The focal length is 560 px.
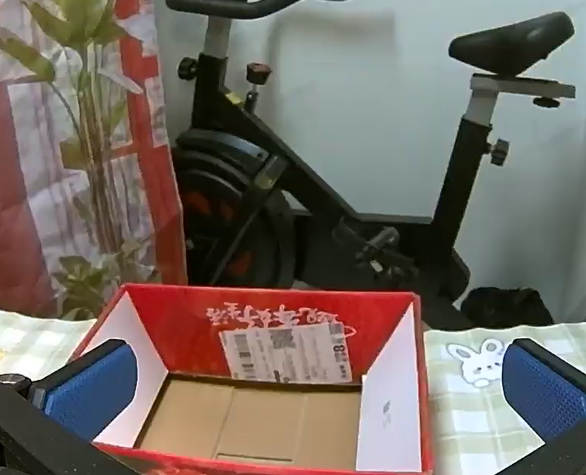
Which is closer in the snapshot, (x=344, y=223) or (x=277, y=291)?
(x=277, y=291)

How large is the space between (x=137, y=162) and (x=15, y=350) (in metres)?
0.533

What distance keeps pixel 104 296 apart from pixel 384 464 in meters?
0.799

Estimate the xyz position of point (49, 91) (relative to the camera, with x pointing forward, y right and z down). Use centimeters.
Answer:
(87.6, -41.8, -24.3)

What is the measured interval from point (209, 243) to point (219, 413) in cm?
84.1

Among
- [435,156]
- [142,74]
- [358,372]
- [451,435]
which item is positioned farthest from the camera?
[435,156]

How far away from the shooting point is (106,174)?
1048 mm

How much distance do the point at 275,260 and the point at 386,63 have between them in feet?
1.831

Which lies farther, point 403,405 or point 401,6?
point 401,6

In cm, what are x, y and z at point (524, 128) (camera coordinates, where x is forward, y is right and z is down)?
(127.2, 56.2, -26.4)

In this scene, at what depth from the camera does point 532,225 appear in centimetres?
137.0

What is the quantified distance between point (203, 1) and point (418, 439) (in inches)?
32.67

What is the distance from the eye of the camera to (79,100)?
0.944 m

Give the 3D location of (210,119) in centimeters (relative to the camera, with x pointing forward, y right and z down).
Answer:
(127.5, -19.2, -27.1)

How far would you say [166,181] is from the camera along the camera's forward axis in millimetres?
1214

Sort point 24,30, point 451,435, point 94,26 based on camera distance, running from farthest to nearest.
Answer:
point 94,26, point 24,30, point 451,435

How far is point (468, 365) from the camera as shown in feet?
2.050

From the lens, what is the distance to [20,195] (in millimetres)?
858

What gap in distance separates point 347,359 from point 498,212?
0.962m

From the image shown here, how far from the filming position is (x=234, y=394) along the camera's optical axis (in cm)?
60.6

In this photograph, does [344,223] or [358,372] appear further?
[344,223]

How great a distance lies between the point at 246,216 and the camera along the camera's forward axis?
1292 mm

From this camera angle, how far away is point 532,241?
1.389 meters
